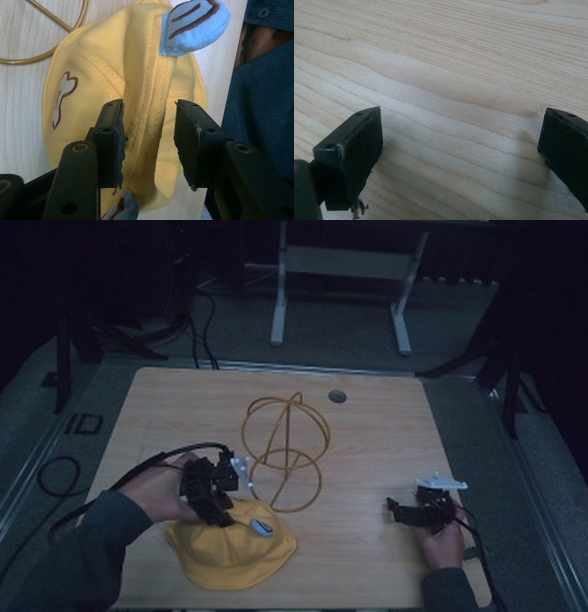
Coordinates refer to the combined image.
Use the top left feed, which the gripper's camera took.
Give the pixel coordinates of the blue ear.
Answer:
[193, 25]

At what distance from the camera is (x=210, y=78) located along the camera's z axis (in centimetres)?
24.6

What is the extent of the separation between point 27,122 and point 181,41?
0.191m

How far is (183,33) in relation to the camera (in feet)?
0.332

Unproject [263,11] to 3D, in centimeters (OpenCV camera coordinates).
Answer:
(15.3, -13.1, 27.5)

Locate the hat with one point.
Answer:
(143,78)

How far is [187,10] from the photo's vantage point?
0.304ft

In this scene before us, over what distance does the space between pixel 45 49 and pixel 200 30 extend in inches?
6.92

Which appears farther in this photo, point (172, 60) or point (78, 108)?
point (78, 108)

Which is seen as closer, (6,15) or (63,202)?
(63,202)

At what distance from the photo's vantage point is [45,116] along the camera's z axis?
0.683ft

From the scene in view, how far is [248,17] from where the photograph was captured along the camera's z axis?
0.935ft

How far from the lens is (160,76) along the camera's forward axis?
0.092m

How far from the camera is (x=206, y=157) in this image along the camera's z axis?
0.079m

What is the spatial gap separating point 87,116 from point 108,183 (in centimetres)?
4.9

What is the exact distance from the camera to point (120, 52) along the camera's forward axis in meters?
0.129

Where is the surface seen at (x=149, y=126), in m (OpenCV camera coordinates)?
(0.001, 0.008, 0.093)

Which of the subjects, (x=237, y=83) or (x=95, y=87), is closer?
(x=95, y=87)

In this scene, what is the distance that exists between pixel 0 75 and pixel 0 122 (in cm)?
5.1
